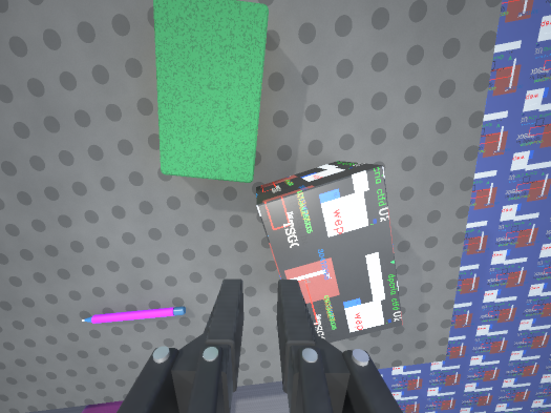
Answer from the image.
### if the hand moves 100 mm straight ahead, does it still fall short of the sponge @ (x=209, y=84)
No.

### My fingers need to get to the pen. Left or right, up or down, forward or back, by how much each? Answer in millimetres.
132 mm to the left, 95 mm down and 94 mm forward.

### Determine whether point (x=22, y=300) is positioned to the right of the gripper in the frame.
No.

